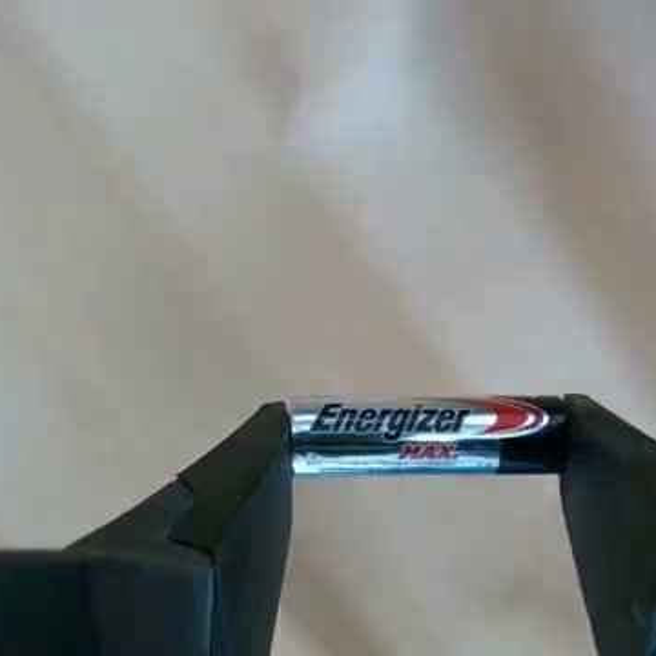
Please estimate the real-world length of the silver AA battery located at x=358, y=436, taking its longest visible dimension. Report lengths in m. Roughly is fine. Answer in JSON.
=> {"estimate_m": 0.04}
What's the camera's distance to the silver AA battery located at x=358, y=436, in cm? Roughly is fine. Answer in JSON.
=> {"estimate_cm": 10}
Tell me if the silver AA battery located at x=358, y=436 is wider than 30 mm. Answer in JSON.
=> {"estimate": false}
